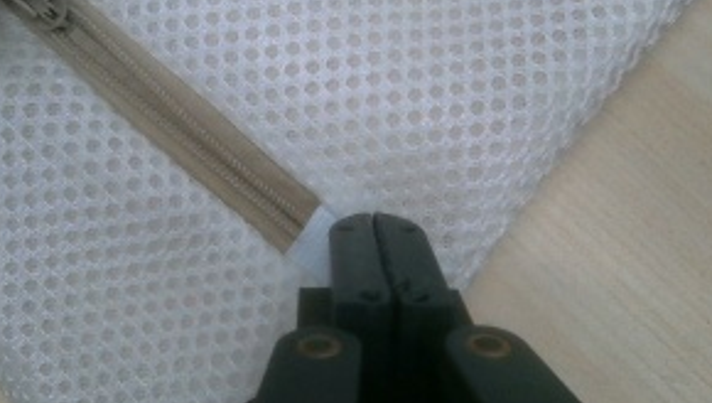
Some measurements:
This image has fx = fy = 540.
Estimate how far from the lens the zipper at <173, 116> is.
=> 0.116 meters
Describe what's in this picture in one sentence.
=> A dark gripper with its fingers closed is over a white mesh fabric item with a tan zipper, lying on a light wood-look surface.
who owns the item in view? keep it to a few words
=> Can't tell from the photo.
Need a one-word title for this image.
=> Mesh
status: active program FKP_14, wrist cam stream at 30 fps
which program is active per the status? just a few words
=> Program FKP_14
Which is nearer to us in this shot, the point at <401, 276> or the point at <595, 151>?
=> the point at <401, 276>
